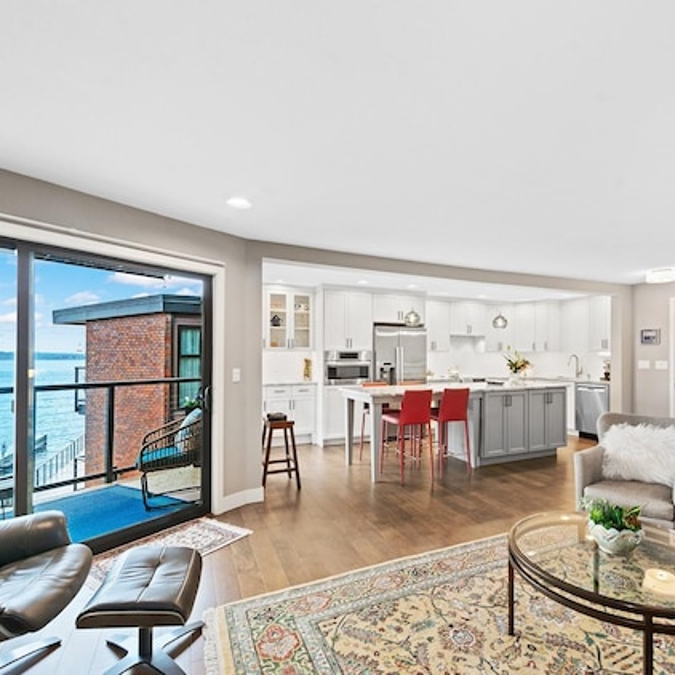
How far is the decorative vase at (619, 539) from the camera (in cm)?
209.2
